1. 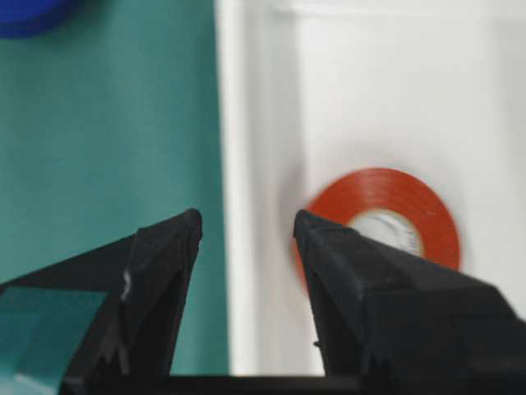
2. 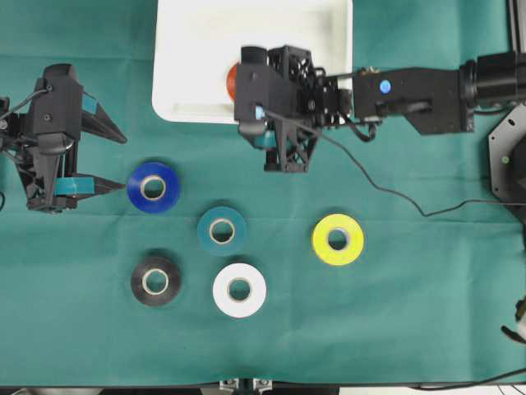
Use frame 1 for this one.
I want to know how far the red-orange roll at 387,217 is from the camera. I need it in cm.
24.7 centimetres
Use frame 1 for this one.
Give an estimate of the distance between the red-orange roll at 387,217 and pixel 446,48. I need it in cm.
9.6 centimetres
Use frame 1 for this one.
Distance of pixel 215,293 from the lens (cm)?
24.8 centimetres
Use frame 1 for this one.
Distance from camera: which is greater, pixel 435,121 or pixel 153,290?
pixel 435,121
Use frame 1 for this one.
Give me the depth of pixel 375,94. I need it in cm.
26.5 centimetres
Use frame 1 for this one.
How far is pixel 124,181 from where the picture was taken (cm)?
24.8 centimetres
